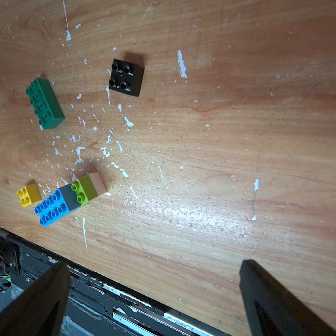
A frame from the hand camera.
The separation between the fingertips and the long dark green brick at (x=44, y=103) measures 28.0 cm.
